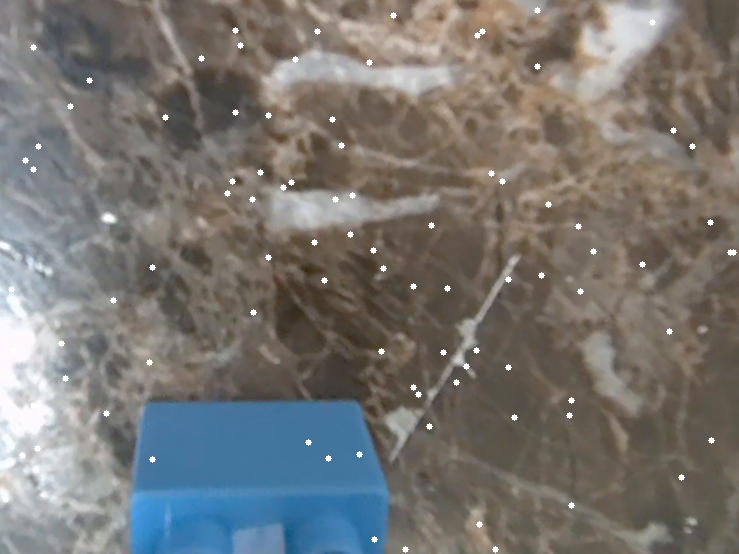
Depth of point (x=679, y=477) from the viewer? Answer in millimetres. roughly 128 mm
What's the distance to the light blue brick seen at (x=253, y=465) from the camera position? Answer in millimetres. roughly 92 mm
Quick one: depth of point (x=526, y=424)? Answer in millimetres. roughly 118 mm
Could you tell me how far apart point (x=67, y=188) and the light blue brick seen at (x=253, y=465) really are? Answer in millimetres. roughly 40 mm
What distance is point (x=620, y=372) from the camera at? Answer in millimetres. roughly 118 mm
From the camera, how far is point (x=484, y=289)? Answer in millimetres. roughly 107 mm
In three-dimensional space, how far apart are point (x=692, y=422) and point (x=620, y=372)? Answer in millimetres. roughly 16 mm
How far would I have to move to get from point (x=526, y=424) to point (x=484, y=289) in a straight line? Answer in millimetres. roughly 23 mm
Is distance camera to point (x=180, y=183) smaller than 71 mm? no
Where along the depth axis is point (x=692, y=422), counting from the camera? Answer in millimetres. roughly 124 mm
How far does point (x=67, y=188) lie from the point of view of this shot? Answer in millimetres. roughly 88 mm
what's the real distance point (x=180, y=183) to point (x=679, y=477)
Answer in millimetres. roughly 92 mm
